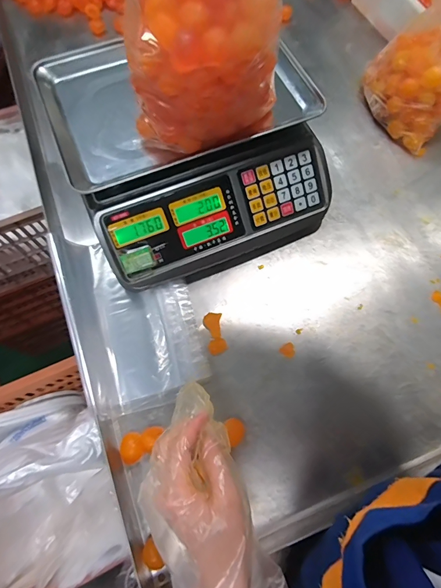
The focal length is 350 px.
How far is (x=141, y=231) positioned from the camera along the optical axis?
45.9cm

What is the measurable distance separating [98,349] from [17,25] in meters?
0.72

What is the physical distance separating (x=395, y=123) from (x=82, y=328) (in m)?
0.60

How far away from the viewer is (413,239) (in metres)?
0.54

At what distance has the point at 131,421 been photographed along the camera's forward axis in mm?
437

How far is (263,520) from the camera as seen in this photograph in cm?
39.9

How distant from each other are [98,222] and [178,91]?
18.5cm

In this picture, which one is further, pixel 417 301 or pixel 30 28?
pixel 30 28

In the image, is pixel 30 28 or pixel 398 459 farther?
pixel 30 28

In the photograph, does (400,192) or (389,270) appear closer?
(389,270)

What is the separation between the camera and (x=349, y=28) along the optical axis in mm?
722

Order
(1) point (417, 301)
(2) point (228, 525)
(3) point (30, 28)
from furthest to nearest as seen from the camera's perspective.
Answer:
(3) point (30, 28) > (1) point (417, 301) > (2) point (228, 525)

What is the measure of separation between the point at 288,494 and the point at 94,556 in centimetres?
28.0

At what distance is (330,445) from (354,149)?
47.4 centimetres

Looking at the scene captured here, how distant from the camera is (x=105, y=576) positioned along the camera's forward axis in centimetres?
49.7

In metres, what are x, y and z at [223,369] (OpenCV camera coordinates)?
(0.004, 0.102, 0.466)

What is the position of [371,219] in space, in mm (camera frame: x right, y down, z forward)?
(238, -117, 546)

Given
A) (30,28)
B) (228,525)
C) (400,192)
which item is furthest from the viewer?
(30,28)

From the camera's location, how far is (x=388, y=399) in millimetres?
454

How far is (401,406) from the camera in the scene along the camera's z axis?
450 mm

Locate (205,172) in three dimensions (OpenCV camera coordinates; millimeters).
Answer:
(-20, -163, 463)

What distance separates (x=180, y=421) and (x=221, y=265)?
258 millimetres

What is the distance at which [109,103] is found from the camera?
469 mm
